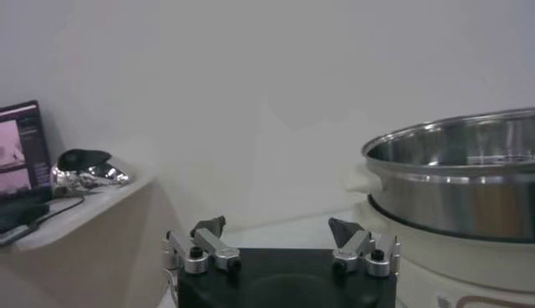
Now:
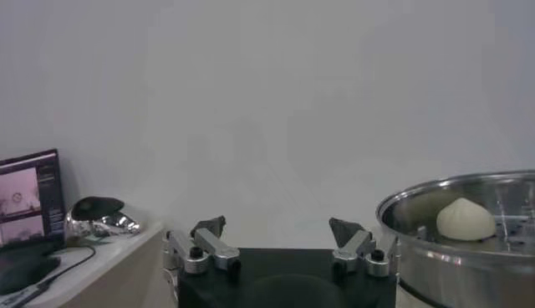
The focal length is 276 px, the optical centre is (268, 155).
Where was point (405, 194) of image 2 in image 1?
[391, 136]
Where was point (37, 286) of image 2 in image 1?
[27, 226]
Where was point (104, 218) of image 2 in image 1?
[92, 168]
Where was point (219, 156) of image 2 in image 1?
[207, 108]
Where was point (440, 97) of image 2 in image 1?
[431, 46]
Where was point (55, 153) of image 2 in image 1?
[35, 105]
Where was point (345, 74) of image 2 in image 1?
[336, 21]
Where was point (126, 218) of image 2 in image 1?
[115, 170]
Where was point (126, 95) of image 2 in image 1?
[107, 43]
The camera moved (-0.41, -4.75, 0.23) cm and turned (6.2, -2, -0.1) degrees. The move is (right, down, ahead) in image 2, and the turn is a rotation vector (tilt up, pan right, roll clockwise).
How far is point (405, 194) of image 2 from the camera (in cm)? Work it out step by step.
Match in image 1: (391, 136)
Lens distortion: small
With the camera's turn undone = (391, 136) rotated by (-6.2, 2, 0.1) degrees = (403, 166)
Disparity in y = 166 - 194 = -28 px
Pixels from centre = 166 - 155 = 11 px
Depth = (focal length × move down - pixels from centre × move ahead) / disparity = (276 × (-4.75) - 11 × 0.23) / (-28) = (-1311 - 2.53) / (-28) = -1313.53 / (-28) = 46.9 cm
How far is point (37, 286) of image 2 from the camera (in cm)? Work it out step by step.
Match in image 1: (27, 226)
Lens distortion: small
With the camera's turn undone = (27, 226) rotated by (-6.2, 2, 0.1) degrees = (36, 256)
Disparity in y = 256 - 286 = -30 px
Pixels from centre = 256 - 155 = 101 px
Depth = (focal length × move down - pixels from centre × move ahead) / disparity = (276 × (-4.75) - 101 × 0.23) / (-30) = (-1311 - 23.23) / (-30) = -1334.23 / (-30) = 44.5 cm
